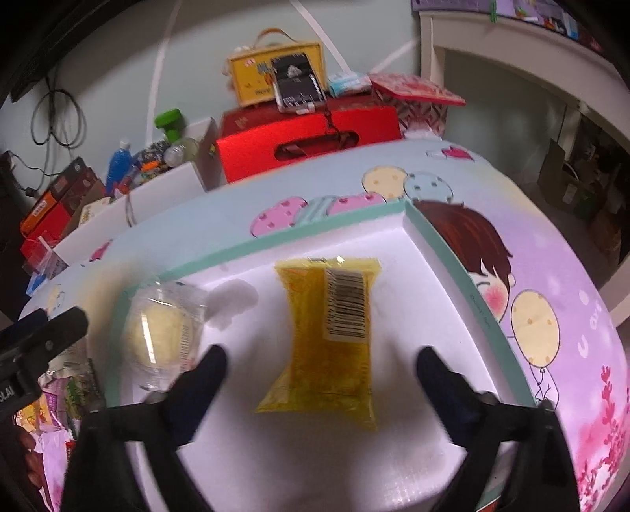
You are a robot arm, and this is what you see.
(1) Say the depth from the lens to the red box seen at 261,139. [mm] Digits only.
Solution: 348
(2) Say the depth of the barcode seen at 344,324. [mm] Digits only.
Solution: 126
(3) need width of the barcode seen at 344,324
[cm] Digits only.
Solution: 2.3
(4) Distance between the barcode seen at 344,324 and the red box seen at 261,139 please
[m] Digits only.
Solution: 0.355
